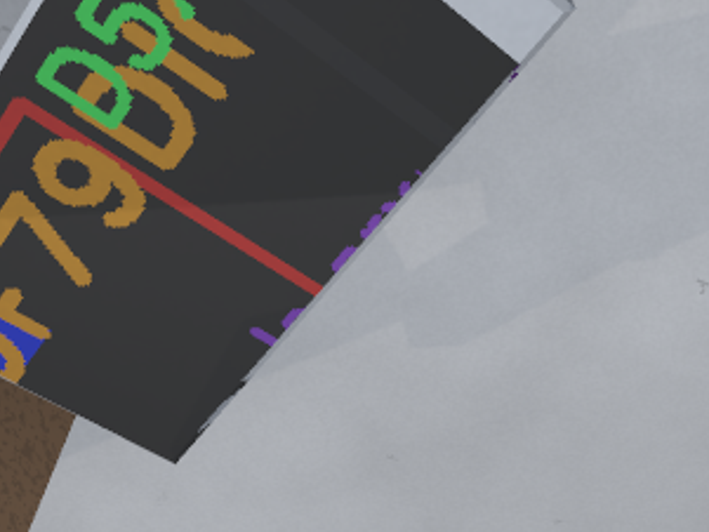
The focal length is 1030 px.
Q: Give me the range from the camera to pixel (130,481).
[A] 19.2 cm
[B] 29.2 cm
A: A
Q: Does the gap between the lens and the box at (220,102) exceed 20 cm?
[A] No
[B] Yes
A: A
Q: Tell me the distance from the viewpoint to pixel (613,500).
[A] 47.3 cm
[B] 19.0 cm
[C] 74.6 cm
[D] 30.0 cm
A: B
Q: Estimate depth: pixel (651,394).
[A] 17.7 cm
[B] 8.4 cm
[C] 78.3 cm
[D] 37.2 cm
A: A
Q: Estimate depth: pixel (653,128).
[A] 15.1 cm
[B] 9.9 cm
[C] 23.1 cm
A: A
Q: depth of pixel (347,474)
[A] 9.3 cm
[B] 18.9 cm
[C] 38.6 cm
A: B
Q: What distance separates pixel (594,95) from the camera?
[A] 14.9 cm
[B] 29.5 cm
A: A
